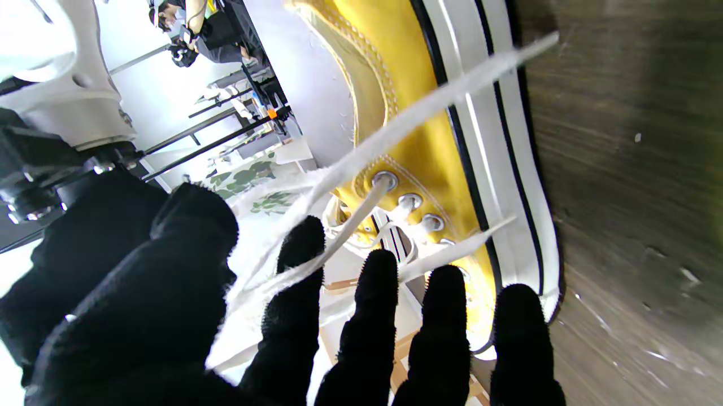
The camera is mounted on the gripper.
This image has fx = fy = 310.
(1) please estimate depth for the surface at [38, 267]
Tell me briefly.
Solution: That's 14.6 cm.
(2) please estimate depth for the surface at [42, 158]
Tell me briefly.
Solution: That's 12.2 cm.
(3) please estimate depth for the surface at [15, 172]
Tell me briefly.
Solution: That's 12.0 cm.
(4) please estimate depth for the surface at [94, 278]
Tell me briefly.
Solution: That's 15.3 cm.
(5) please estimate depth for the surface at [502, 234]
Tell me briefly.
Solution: That's 13.3 cm.
